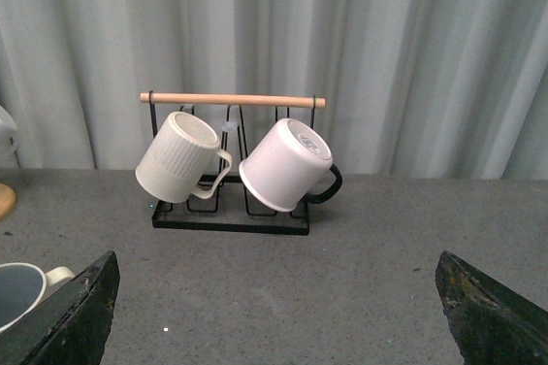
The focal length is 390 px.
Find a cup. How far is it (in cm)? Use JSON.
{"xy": [184, 146], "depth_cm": 46.7}
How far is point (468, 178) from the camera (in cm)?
69.3
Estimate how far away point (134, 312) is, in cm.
42.7
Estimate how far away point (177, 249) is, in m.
0.514
